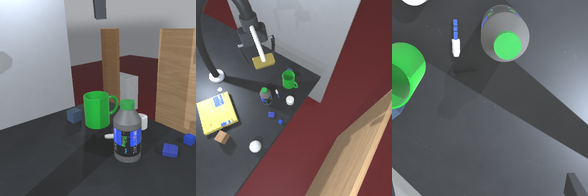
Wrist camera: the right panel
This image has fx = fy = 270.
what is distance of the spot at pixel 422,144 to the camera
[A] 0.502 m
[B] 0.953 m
A
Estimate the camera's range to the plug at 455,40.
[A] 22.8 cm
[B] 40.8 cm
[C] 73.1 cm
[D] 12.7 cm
B
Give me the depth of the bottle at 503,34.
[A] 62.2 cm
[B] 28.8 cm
B
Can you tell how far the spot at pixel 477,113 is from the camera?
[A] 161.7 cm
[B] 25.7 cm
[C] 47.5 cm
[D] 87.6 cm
C
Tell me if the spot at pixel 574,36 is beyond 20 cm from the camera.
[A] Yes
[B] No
A
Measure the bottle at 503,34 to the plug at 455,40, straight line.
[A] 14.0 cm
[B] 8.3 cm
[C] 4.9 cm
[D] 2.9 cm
A
